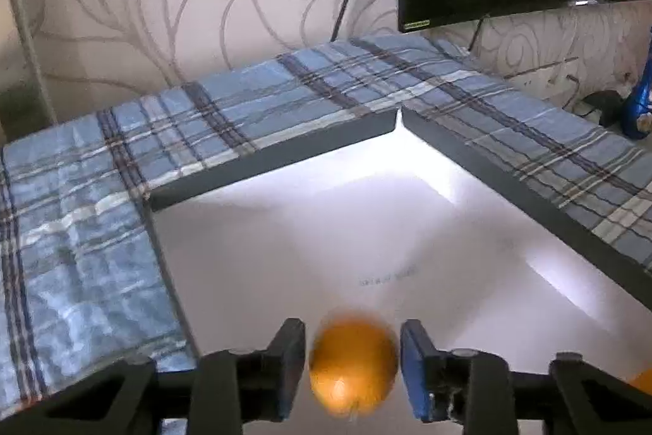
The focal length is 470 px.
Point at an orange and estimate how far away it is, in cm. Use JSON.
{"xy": [352, 364], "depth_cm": 13.0}
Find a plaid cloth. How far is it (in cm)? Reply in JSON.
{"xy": [1, 281], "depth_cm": 24.2}
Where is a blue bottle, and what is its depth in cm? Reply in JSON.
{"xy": [640, 110], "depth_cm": 103.4}
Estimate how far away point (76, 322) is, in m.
0.220
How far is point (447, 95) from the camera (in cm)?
40.4
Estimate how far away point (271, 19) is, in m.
0.568
